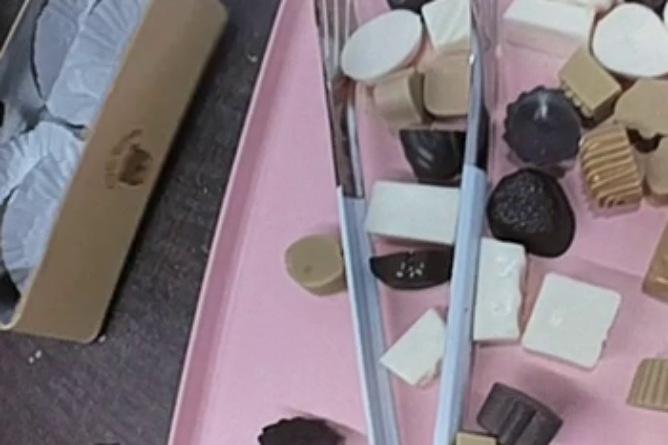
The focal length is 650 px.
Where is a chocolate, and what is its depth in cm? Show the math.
Location: (529, 212)
Edge pixels: (493, 192), (573, 229)
Size in the image = sqrt((573 - 493)**2 + (229 - 192)**2) = 88 px
True size ~ 3.2 cm
Distance = focal length * true size / size in the image = 650 * 3.2 / 88 = 23.6 cm
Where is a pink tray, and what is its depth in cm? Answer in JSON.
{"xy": [271, 350], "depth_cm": 25.5}
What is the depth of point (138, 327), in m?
0.286
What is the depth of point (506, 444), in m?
0.193
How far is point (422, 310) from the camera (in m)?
0.241
